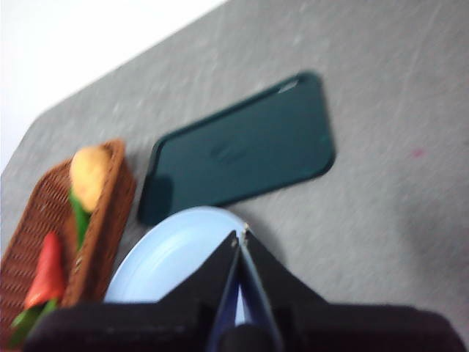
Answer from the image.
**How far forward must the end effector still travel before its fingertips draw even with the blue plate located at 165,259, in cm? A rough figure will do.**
Something like 21 cm.

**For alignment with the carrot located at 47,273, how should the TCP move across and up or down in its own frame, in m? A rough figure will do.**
Shift 0.25 m to the left and 0.20 m down.

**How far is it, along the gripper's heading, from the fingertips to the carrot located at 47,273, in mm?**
Looks like 250 mm.

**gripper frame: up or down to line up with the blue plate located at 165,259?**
Move the gripper down.

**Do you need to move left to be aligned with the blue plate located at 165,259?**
yes

